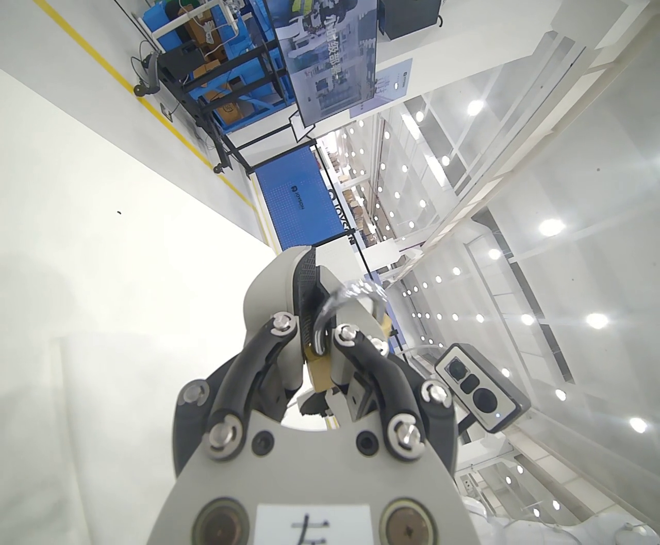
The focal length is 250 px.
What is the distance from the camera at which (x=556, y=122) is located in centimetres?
357.5

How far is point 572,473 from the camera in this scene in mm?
4899

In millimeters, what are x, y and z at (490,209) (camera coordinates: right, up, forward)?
(3840, 1436, 5446)

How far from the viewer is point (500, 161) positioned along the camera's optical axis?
14.315ft

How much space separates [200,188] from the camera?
202.8 cm

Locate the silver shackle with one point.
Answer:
(353, 294)

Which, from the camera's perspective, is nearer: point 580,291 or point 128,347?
point 128,347

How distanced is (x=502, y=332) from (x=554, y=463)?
3267 millimetres

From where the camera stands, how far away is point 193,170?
201.6cm

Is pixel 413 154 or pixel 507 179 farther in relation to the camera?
pixel 413 154

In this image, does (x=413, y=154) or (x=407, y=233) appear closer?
(x=413, y=154)

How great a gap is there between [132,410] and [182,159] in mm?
2191

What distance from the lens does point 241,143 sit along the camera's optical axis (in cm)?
311.5

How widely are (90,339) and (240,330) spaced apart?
0.237 metres

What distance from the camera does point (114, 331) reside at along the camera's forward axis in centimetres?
19.7

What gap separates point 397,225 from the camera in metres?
7.740

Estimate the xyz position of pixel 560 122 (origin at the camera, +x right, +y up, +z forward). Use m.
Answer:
(3.805, 2.385, 3.546)

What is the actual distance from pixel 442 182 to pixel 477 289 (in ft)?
9.657
